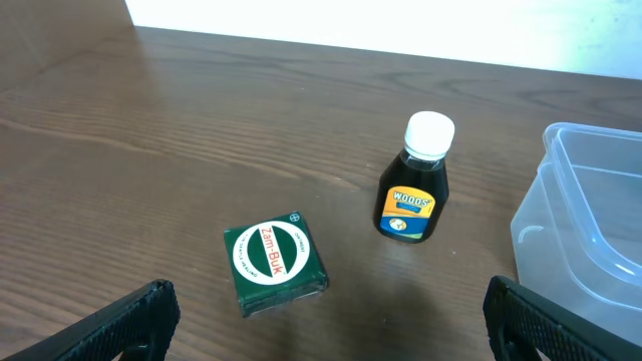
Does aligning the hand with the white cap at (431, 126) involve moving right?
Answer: yep
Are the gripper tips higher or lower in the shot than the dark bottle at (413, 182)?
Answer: lower
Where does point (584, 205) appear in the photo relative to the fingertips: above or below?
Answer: above
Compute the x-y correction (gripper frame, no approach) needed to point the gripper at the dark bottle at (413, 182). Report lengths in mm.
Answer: 66mm right, then 32mm down
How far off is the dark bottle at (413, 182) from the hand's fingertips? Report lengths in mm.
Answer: 159mm
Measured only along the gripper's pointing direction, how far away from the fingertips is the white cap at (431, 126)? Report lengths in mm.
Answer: 138mm
